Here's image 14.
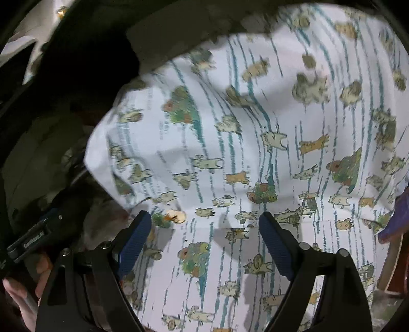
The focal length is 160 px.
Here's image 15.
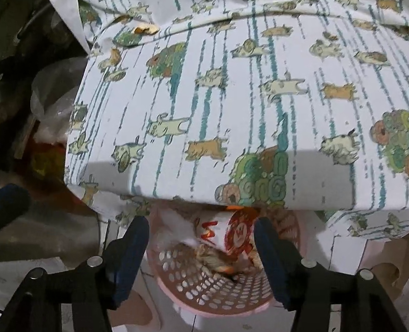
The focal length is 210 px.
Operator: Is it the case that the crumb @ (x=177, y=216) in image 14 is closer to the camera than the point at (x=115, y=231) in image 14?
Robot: yes
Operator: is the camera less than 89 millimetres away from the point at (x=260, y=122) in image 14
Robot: no
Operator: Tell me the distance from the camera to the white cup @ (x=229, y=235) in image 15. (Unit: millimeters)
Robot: 341 millimetres
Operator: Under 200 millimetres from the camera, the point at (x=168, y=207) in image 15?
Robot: no
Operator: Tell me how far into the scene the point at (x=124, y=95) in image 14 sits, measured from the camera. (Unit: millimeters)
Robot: 287 millimetres
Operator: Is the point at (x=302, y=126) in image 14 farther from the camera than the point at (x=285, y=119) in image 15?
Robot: no
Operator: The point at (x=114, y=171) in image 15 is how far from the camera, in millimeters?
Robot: 244 millimetres
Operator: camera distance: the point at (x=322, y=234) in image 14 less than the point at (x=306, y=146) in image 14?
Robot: no
